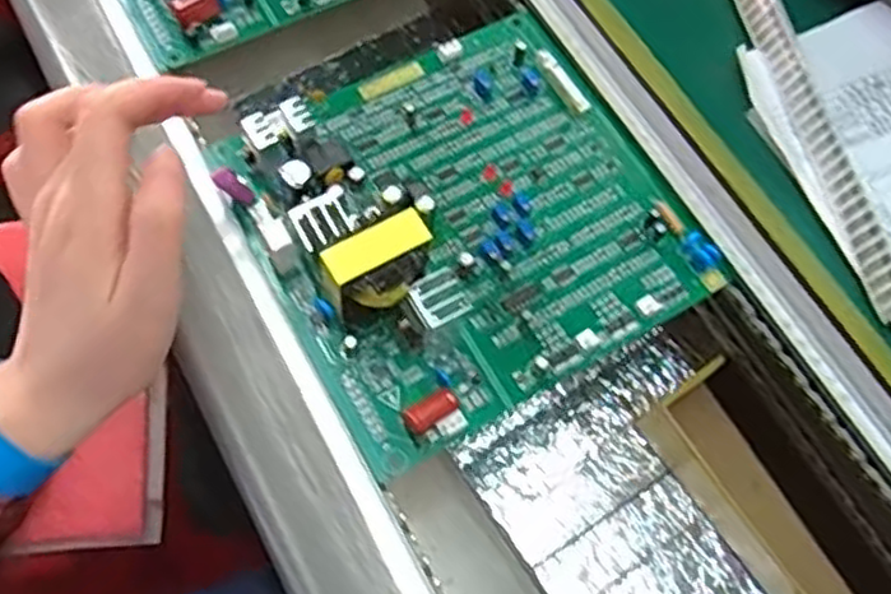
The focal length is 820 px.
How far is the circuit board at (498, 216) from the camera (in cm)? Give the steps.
Edge pixels: (291, 323), (629, 141)
Actual size ≈ 17.0 cm
Apparent size = √((629 − 291)² + (323 − 141)²) = 384 px
Depth = focal length × actual size / apparent size = 820 × 17.0 / 384 = 36.3 cm
